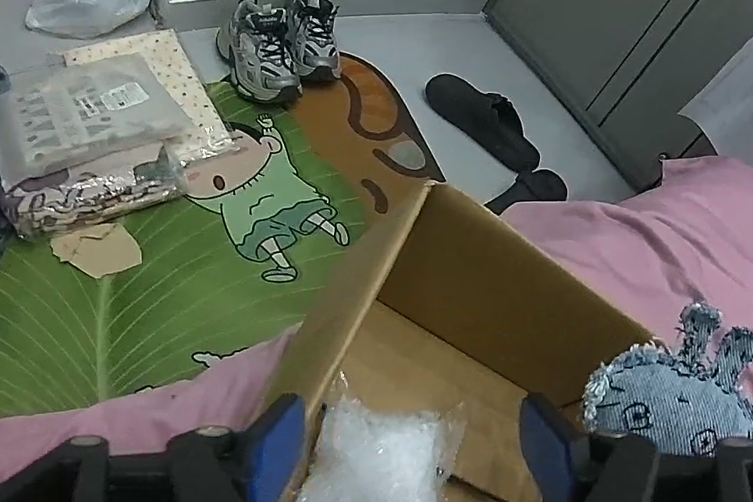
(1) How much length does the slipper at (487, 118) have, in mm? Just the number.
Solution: 282
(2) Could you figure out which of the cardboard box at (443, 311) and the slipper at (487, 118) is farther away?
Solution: slipper
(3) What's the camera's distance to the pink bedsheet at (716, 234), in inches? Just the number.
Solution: 19.7
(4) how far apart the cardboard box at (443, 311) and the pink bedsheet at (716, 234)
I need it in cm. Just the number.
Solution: 34.2
